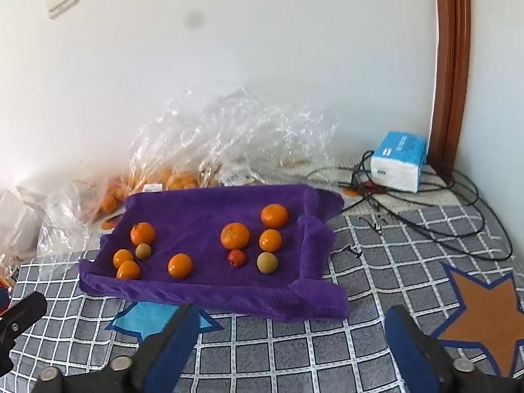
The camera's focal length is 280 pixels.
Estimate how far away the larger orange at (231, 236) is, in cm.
39.6
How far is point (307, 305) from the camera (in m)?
0.296
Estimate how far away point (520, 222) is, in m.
0.367
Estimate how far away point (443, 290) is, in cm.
30.9
